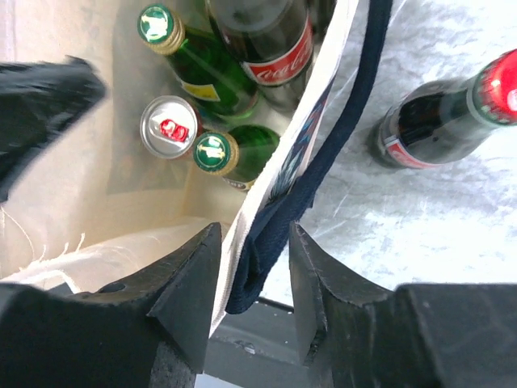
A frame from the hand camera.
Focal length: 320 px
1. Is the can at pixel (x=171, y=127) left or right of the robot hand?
Left
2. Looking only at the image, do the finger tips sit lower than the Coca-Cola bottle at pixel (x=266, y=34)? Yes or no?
Yes
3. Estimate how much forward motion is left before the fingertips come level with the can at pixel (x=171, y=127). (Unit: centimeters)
Approx. 12.5 centimeters
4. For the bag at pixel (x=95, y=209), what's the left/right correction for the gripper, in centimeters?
13.1 centimeters left
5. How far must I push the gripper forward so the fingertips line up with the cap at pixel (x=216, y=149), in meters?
Approx. 0.064 meters
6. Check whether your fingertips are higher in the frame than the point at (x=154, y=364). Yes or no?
Yes
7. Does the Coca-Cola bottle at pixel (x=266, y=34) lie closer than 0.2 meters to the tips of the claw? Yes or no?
Yes
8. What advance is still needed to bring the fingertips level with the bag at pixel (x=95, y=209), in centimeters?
Approx. 6.9 centimeters
